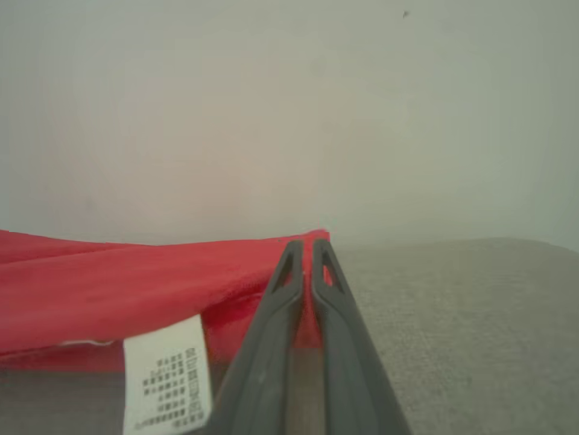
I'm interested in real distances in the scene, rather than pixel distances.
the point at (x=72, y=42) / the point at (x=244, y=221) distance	249mm.
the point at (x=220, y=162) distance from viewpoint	349mm.
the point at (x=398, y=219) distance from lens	385mm.
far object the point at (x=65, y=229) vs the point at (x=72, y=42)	The point at (x=65, y=229).
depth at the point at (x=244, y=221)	383mm.
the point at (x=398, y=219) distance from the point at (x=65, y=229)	422mm.
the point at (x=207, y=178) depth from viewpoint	357mm.
